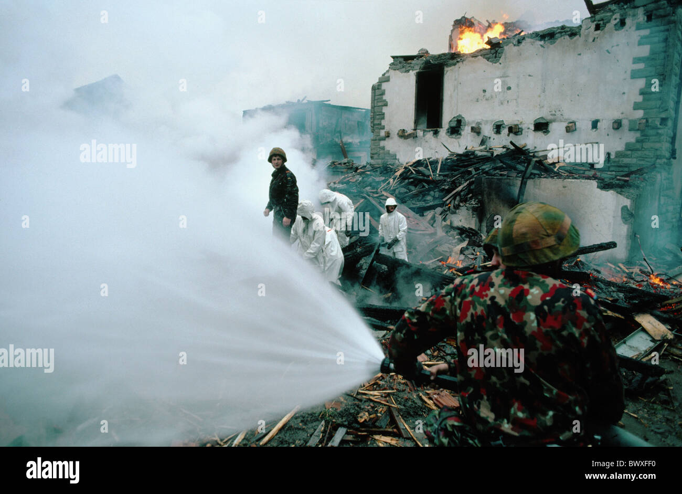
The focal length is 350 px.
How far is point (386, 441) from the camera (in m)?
3.66
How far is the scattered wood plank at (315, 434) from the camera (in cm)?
367.4
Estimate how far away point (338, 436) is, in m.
3.66
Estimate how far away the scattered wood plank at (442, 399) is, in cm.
431.2
